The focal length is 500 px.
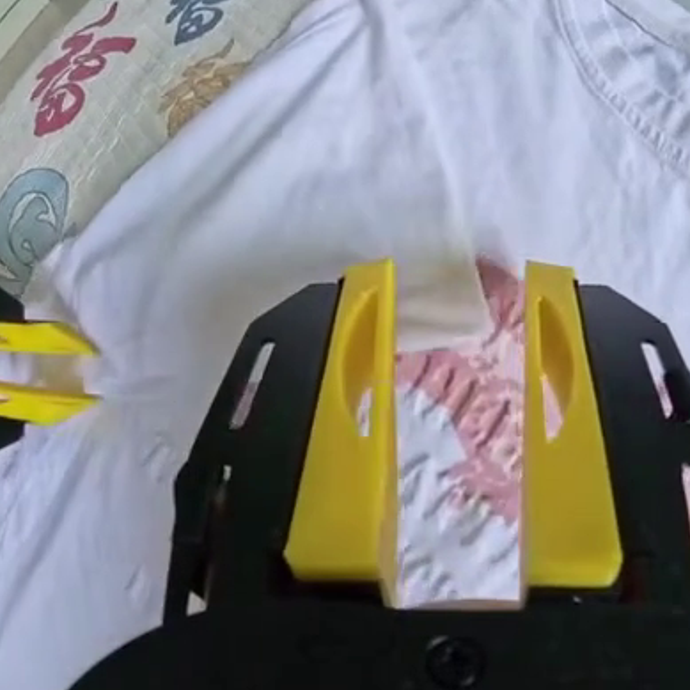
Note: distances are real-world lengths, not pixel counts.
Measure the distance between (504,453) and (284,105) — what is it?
0.257 m

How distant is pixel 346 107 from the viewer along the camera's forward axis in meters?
0.288

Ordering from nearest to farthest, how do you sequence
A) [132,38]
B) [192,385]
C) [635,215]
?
1. [635,215]
2. [192,385]
3. [132,38]

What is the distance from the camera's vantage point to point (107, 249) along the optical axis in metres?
0.357

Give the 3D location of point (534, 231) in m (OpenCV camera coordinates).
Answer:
(0.091, -0.055, 0.226)

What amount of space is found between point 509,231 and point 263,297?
0.460 ft

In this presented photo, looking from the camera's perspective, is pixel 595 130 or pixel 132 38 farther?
pixel 132 38

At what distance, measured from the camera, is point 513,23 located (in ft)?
0.815

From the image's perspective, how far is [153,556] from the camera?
285 mm

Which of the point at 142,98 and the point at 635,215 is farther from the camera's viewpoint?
the point at 142,98

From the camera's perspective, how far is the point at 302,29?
330 mm

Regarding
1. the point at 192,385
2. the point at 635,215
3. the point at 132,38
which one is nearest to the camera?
the point at 635,215

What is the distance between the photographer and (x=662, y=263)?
0.651 feet

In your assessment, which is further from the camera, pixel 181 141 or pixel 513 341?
pixel 181 141

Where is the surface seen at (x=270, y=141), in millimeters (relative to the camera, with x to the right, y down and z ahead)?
(-52, -130, 311)

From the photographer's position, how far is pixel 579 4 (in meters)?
0.232

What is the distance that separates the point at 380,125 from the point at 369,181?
1.48 inches

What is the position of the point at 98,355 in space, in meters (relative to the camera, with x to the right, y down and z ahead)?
(-0.170, 0.010, 0.332)

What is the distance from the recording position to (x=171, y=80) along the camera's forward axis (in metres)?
0.383

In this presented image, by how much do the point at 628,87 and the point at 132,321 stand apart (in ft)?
1.094

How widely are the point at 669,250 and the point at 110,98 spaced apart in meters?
0.472

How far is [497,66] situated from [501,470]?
8.68 inches

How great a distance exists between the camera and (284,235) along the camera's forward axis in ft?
0.946
